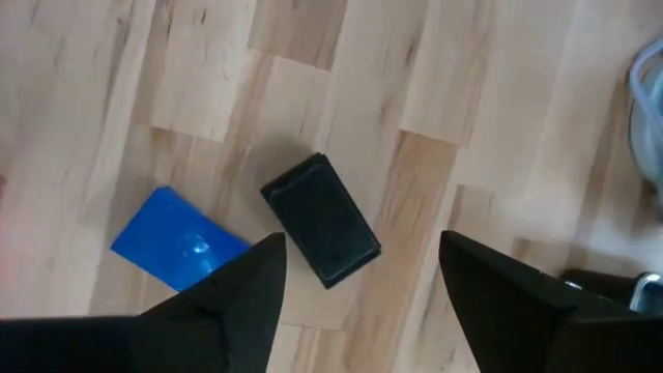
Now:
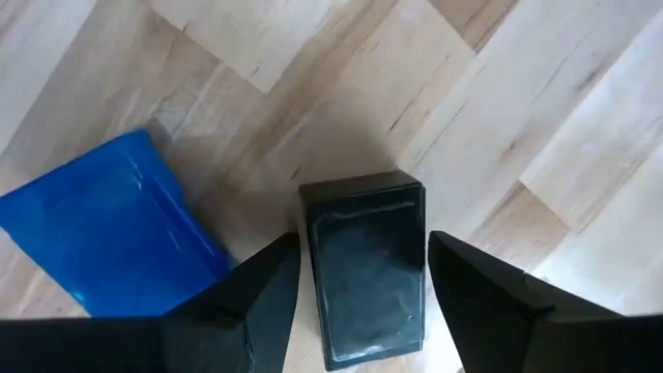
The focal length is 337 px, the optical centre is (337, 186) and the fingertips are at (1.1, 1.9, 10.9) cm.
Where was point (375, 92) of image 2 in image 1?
[282, 117]
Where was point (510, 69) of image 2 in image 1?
[355, 69]
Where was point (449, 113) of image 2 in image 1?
[331, 110]
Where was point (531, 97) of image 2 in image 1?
[379, 78]
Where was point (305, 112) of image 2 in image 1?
[248, 143]
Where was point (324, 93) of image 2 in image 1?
[254, 129]
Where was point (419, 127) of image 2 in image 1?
[317, 126]
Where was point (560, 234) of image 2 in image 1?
[453, 152]
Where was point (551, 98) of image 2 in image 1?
[392, 73]
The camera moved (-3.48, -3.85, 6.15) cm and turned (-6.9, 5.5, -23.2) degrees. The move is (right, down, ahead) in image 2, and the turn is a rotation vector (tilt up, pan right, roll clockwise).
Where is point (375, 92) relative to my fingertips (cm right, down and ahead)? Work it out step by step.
Match in image 1: (282, 117)
Lens distortion: small
Corrected for the turn = (282, 117) rotated by (6.9, -5.5, 23.2) degrees = (288, 49)
Shift in x = 288 - 375 = -87 px
Pixels from centre = 288 - 337 = -49 px
Depth = (focal length * move right - pixels from centre * move ahead) / shift = (337 * (-3.48) - (-49) * 6.15) / (-87) = (-1172.76 - (-301.35)) / (-87) = -871.41 / (-87) = 10.0 cm
Right of the camera = (x - centre x) * depth / focal length = (375 - 337) * 10.0 / 337 = 1.1 cm
Down from the camera = (y - centre y) * depth / focal length = (92 - 186) * 10.0 / 337 = -2.8 cm
From the fingertips = (right, down, depth) - fingertips = (1.1, -2.8, 10.0) - (1.1, 1.9, 10.9) = (0.0, -4.7, -0.9) cm
Between the fingers? no
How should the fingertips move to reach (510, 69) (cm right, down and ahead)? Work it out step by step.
Match in image 1: (355, 69)
Lens distortion: small
Corrected for the turn = (355, 69) rotated by (6.9, -5.5, 23.2) degrees = (378, 35)
Shift in x = 378 - 510 = -132 px
Pixels from centre = 378 - 337 = 41 px
Depth = (focal length * move right - pixels from centre * move ahead) / shift = (337 * (-3.48) - 41 * 6.15) / (-132) = (-1172.76 - 252.15) / (-132) = -1424.91 / (-132) = 10.8 cm
Right of the camera = (x - centre x) * depth / focal length = (510 - 337) * 10.8 / 337 = 5.5 cm
Down from the camera = (y - centre y) * depth / focal length = (69 - 186) * 10.8 / 337 = -3.7 cm
From the fingertips = (right, down, depth) - fingertips = (5.5, -3.7, 10.8) - (1.1, 1.9, 10.9) = (4.4, -5.6, -0.1) cm
Between the fingers? no
